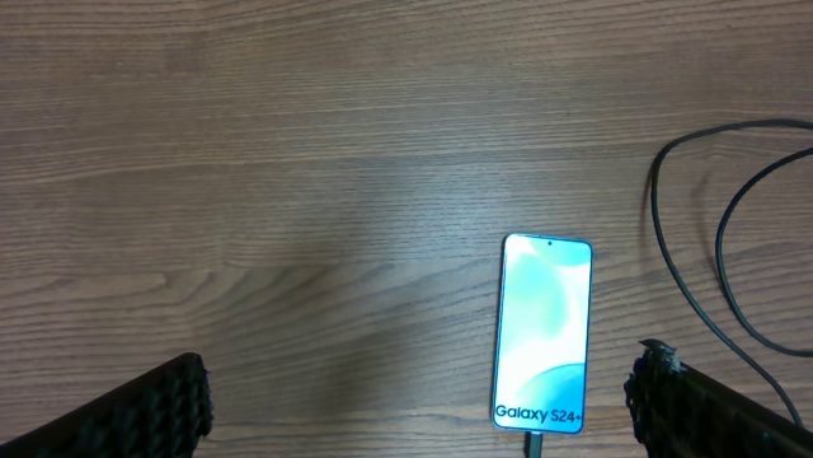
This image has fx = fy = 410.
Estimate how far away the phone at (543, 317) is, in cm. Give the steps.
Real size ~ 15.8 cm
Opposite edges: (537, 432), (548, 237)
Size in the image = sqrt((548 - 537)**2 + (432 - 237)**2) = 195 px
Distance from the camera = focal length * real size / size in the image = 410 * 15.8 / 195 = 33.2 cm
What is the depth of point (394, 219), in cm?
35.3
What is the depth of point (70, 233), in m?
0.340
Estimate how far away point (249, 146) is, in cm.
35.4
